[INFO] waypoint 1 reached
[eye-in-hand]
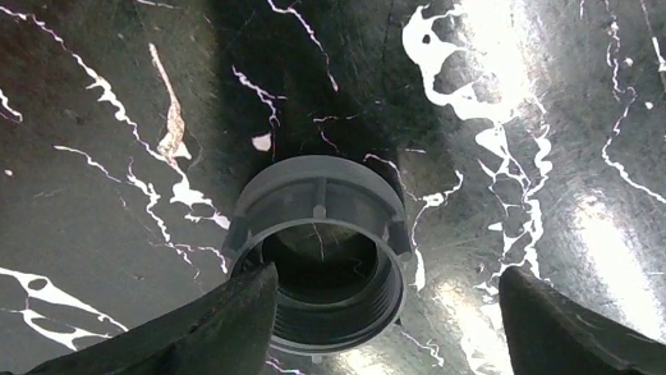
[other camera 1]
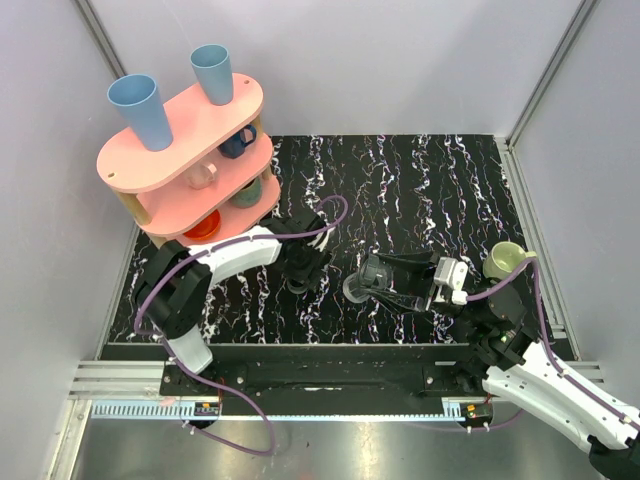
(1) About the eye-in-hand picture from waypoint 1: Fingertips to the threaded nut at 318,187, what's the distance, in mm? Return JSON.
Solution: {"result_mm": 34}
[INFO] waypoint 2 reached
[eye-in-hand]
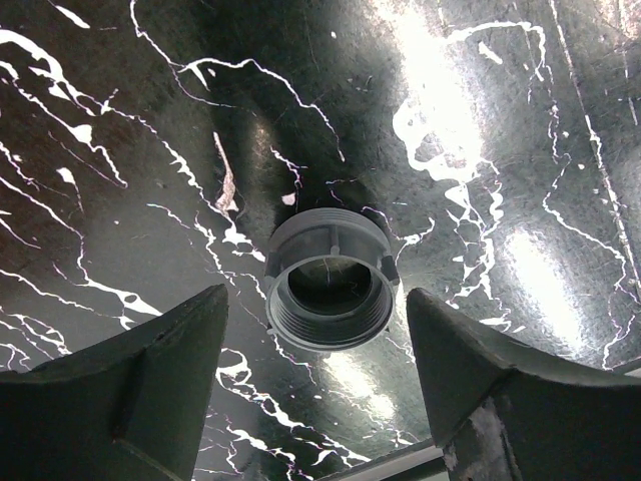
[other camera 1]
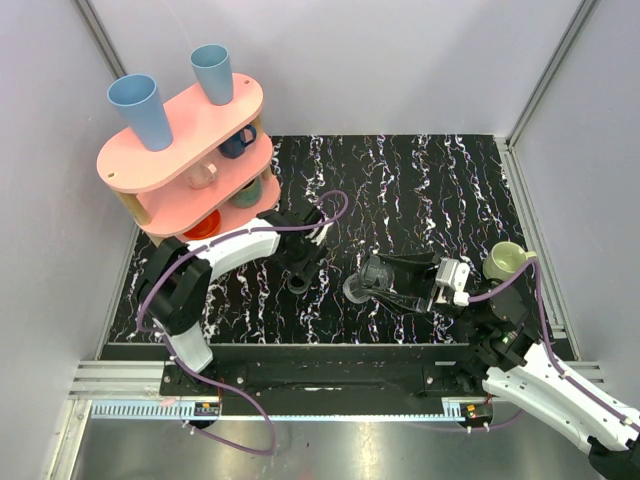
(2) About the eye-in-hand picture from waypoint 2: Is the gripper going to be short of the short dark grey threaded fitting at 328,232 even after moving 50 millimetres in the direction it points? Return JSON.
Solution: {"result": false}
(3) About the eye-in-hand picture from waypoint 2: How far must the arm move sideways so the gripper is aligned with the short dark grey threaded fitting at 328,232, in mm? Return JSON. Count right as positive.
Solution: {"right_mm": 4}
